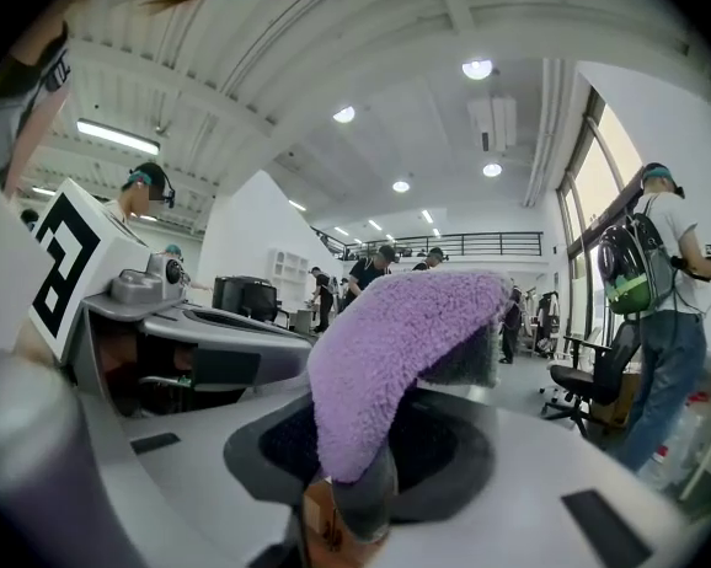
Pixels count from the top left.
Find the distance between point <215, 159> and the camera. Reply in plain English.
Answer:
From where the picture was taken, point <215, 159> is about 1.92 m away.
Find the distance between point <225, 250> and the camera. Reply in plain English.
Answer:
From where the picture was taken, point <225, 250> is about 2.75 m away.
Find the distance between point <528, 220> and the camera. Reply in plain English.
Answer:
From where the picture was taken, point <528, 220> is about 3.89 m away.
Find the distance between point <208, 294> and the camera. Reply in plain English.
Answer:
From where the picture was taken, point <208, 294> is about 2.31 m away.
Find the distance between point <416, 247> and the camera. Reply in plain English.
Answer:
From where the picture was taken, point <416, 247> is about 5.91 m away.
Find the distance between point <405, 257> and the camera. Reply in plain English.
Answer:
From where the picture was taken, point <405, 257> is about 5.98 m away.
